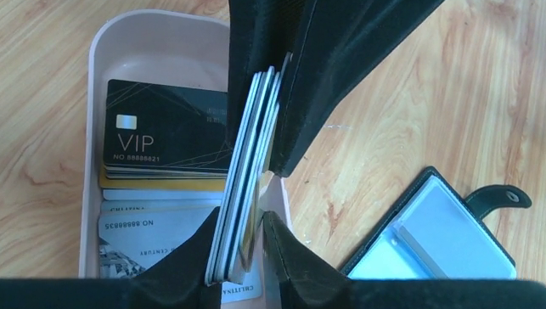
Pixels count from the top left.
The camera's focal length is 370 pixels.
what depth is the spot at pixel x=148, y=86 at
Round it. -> 22 cm
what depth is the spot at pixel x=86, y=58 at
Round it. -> 23 cm
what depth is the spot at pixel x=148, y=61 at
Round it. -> 24 cm
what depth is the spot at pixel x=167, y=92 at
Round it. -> 22 cm
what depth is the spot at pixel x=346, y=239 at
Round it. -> 25 cm
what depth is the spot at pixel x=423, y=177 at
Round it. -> 29 cm
